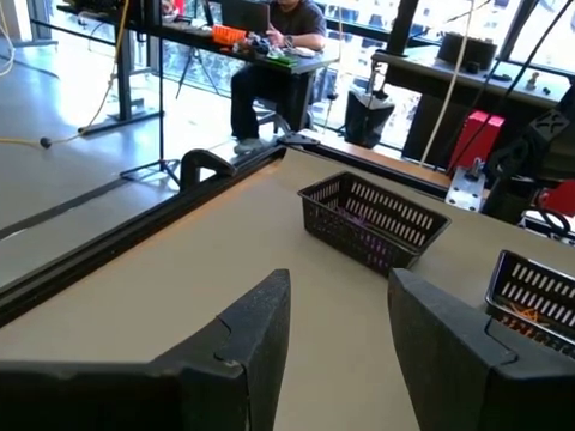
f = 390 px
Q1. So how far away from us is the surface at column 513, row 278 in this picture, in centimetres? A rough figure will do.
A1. 41 centimetres

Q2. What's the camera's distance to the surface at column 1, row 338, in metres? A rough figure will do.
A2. 0.29 metres

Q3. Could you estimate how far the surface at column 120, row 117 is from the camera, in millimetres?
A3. 2799 millimetres

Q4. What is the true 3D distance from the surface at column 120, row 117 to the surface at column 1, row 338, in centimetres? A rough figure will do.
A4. 281 centimetres

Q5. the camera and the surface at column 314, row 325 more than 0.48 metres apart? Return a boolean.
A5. false

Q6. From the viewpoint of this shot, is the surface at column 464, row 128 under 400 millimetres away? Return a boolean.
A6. false

